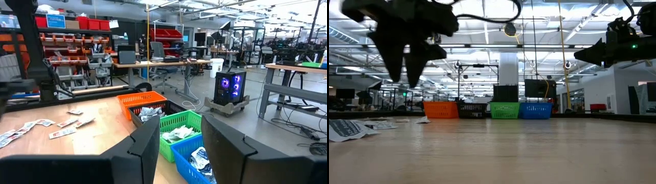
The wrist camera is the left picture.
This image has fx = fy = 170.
the surface at (290, 81) to the bins located at (178, 148) straight line - 9.5 feet
farther item, the surface at (290, 81) vs the bins located at (178, 148) - The surface at (290, 81)
camera proximity the surface at (213, 52) vs the surface at (180, 86) - The surface at (180, 86)
front-most of the surface at (260, 108), the surface at (235, 31) - The surface at (260, 108)
the surface at (115, 17) observed depth - 14.3 feet
